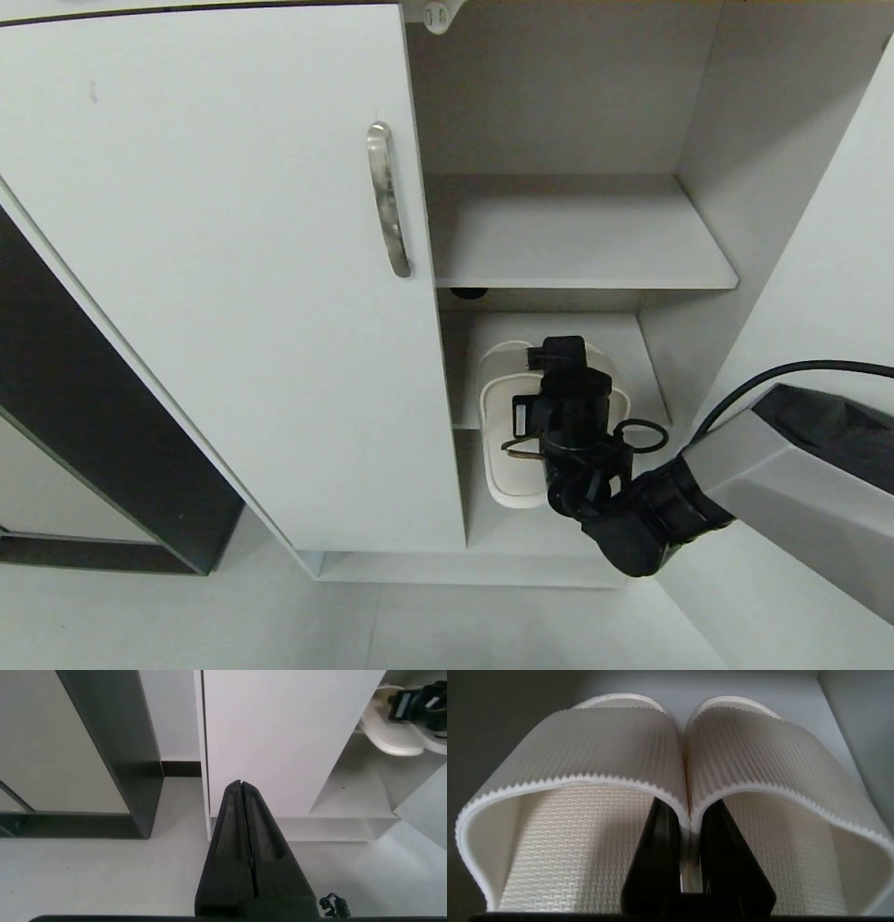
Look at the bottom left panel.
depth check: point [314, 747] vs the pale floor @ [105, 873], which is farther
The pale floor @ [105, 873].
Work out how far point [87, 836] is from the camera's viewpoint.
62.6 centimetres.
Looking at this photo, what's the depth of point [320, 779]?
43.9 centimetres.
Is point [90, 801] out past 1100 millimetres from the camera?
No.
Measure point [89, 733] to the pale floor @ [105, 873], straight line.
37.9 centimetres.
